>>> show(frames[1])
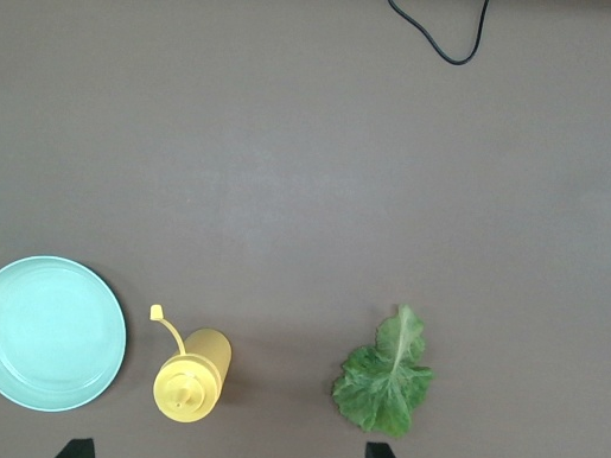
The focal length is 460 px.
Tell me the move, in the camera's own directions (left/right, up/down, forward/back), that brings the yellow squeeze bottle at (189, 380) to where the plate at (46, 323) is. Left by 211 mm, up by 40 mm, forward by 163 mm
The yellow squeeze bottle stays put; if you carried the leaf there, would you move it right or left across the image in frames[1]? Left
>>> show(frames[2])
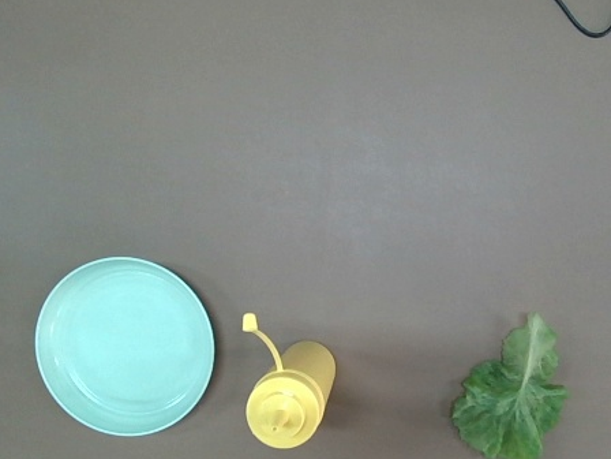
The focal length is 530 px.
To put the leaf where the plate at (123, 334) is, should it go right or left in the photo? Left
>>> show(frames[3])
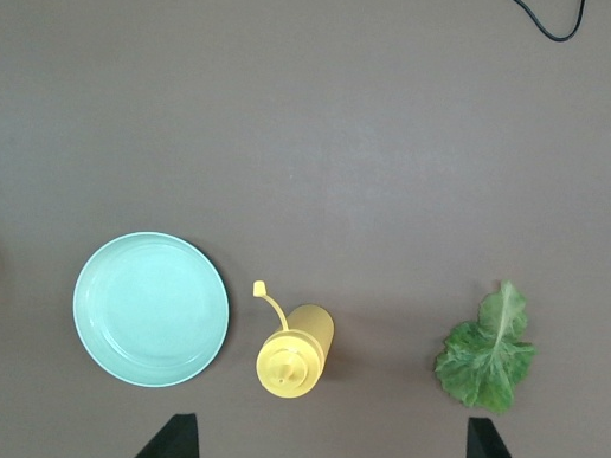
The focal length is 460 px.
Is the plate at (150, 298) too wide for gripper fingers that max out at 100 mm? Yes
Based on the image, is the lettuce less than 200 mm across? Yes
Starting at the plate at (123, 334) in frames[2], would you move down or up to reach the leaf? Down
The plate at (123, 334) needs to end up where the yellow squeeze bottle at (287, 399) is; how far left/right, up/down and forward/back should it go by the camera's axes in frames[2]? Right by 211 mm, down by 40 mm, back by 162 mm
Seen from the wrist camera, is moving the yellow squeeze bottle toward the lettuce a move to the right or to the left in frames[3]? Right
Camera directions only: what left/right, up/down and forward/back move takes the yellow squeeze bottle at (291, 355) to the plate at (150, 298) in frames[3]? Left by 211 mm, up by 39 mm, forward by 163 mm
